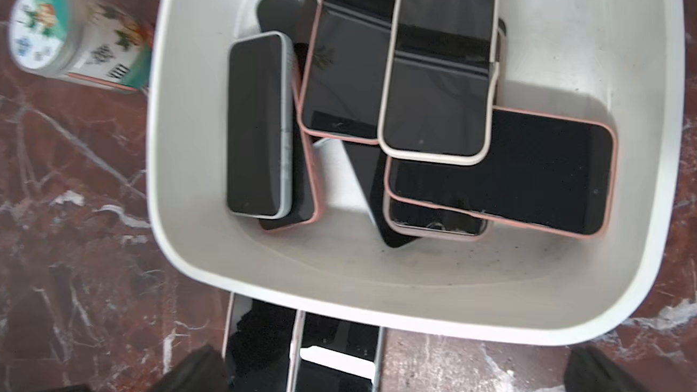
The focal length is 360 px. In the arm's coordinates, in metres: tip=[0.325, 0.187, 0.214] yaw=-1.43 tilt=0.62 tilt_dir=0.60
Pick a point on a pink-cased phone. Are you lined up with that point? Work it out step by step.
Pink-cased phone: at (397, 197)
Going straight down, the gripper lands at: (475, 245)
Gap right in the picture: about -0.049 m
Gap up in the picture: about 0.036 m
Picture right, in the arm's axes = (cos(yaw), sin(yaw)) = (cos(-1.43), sin(-1.43)) = (0.140, -0.990)
Picture up, in the arm's axes = (-sin(yaw), cos(yaw)) = (0.990, 0.140)
Move = gap right * picture right + gap up * picture up = -0.049 * (0.140, -0.990) + 0.036 * (0.990, 0.140) = (0.029, 0.054) m
Target = tip + move = (0.325, 0.187) + (0.029, 0.054) = (0.354, 0.241) m
Distance to move = sqrt(0.029^2 + 0.054^2) = 0.061 m
Lined up (within 0.02 m)? 0.061 >= 0.02, so no
